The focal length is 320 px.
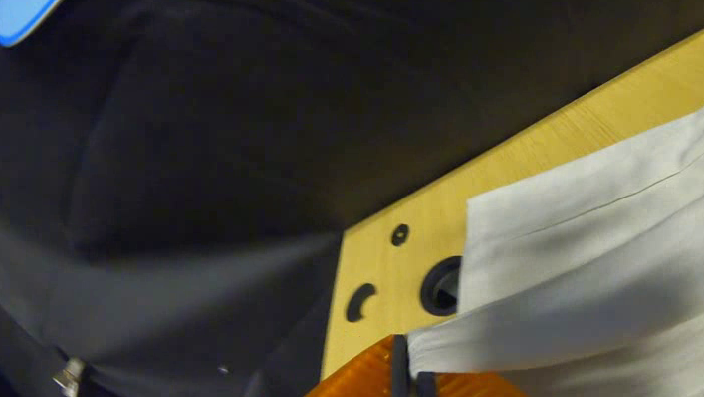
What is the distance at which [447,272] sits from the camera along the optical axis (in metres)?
0.226

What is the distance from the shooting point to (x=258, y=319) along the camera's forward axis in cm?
37.8

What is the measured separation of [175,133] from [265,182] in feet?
0.291

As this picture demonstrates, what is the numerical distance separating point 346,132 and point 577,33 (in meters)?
0.187

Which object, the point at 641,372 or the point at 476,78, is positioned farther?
the point at 476,78

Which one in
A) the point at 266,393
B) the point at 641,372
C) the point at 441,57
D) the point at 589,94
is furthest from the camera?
the point at 266,393

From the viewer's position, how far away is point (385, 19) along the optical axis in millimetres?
149

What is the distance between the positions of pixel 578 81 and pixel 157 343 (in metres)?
0.576

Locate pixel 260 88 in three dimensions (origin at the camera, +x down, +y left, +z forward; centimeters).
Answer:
(-7.5, 5.8, 18.0)

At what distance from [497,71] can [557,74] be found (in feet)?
0.178

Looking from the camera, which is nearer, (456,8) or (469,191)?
(456,8)

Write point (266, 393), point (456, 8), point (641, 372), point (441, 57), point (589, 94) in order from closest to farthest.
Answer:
point (641, 372), point (456, 8), point (441, 57), point (589, 94), point (266, 393)

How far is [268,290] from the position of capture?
1.212 feet

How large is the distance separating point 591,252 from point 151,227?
375 millimetres

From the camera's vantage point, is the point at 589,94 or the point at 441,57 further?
the point at 589,94

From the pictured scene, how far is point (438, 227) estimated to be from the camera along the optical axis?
26.6cm

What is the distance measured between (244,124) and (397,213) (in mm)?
183

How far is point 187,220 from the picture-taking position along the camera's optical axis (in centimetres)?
28.4

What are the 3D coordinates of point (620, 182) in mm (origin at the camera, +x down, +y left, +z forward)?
(-11, -175, 154)

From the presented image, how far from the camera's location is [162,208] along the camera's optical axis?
263 mm

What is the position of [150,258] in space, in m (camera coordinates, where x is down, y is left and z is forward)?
(0.079, 0.239, 0.314)

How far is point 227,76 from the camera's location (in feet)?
0.552

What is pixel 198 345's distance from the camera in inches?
14.02
